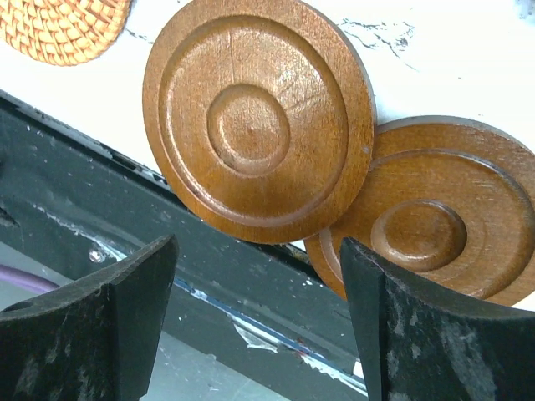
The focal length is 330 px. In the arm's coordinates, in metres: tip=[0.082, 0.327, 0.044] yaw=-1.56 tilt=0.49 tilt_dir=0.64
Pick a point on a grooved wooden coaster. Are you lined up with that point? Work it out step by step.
Grooved wooden coaster: pixel (259, 108)
Where the gripper would land: (268, 226)
Offset right in the picture: about -0.005 m
Offset up in the picture: about 0.056 m
Picture right, in the arm's axes = (cos(yaw), sin(yaw)) = (cos(-1.56), sin(-1.56)) = (0.011, -1.000)
Picture up, in the arm's axes = (-sin(yaw), cos(yaw)) = (1.000, 0.011)
Move = offset right * picture right + offset up * picture up = -0.005 * (0.011, -1.000) + 0.056 * (1.000, 0.011) = (0.056, 0.006) m
New position = tip + move = (0.082, 0.327) + (0.056, 0.006) = (0.138, 0.333) m
Length of the move = sqrt(0.056^2 + 0.006^2) = 0.056 m
Lined up (within 0.02 m)? 0.056 >= 0.02, so no
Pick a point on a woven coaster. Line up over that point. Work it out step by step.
Woven coaster: pixel (60, 32)
Where the gripper would land: (268, 226)
Offset right in the picture: about -0.105 m
Offset up in the picture: about 0.088 m
Picture right, in the arm's axes = (cos(yaw), sin(yaw)) = (cos(-1.56), sin(-1.56)) = (0.011, -1.000)
Picture up, in the arm's axes = (-sin(yaw), cos(yaw)) = (1.000, 0.011)
Move = offset right * picture right + offset up * picture up = -0.105 * (0.011, -1.000) + 0.088 * (1.000, 0.011) = (0.087, 0.106) m
New position = tip + move = (0.082, 0.327) + (0.087, 0.106) = (0.169, 0.433) m
Length of the move = sqrt(0.087^2 + 0.106^2) = 0.137 m
Lined up to begin with (within 0.02 m)? 0.137 >= 0.02, so no
